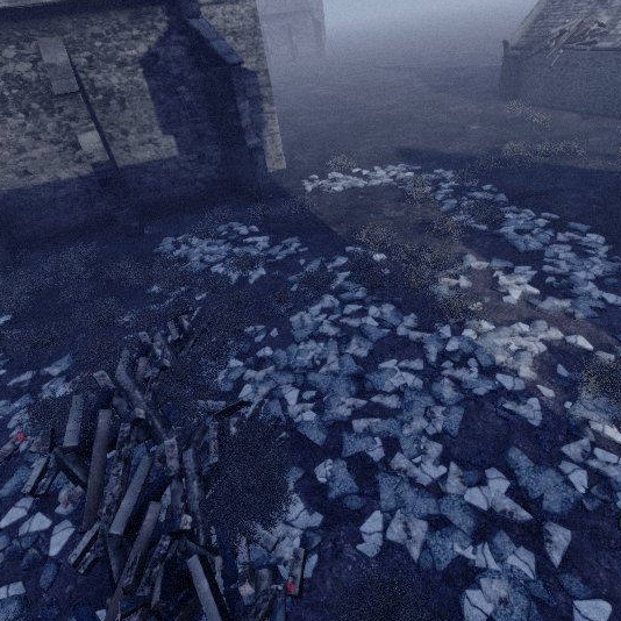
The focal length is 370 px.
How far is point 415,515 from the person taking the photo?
5.13m

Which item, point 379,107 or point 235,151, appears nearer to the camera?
point 235,151

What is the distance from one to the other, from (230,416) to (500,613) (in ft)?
15.0

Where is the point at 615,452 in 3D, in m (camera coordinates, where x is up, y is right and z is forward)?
(-2.14, 4.61, 5.38)

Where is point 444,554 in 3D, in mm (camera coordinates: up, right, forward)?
(-3127, 1741, 4717)

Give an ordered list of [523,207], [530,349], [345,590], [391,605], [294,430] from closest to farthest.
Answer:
[391,605] → [345,590] → [294,430] → [530,349] → [523,207]

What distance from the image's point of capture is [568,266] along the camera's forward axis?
8897 millimetres

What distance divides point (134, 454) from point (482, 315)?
7.31 m

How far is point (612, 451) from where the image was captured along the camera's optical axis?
17.7 feet

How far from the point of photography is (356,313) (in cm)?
887

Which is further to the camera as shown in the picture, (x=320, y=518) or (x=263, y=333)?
(x=263, y=333)

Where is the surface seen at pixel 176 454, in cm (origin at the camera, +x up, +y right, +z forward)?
(-229, -213, 610)

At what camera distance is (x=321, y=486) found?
5752 mm

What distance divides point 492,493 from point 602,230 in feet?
29.3

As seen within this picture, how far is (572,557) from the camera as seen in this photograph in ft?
14.8

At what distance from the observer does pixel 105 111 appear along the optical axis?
510 inches

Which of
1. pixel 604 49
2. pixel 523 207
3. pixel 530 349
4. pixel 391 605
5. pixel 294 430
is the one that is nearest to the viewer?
pixel 391 605

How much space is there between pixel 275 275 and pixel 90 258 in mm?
7205

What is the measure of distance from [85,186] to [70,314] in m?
5.83

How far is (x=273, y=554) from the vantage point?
5.06 m

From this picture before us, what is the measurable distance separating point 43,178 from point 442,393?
1478 cm

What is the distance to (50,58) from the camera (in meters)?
11.6
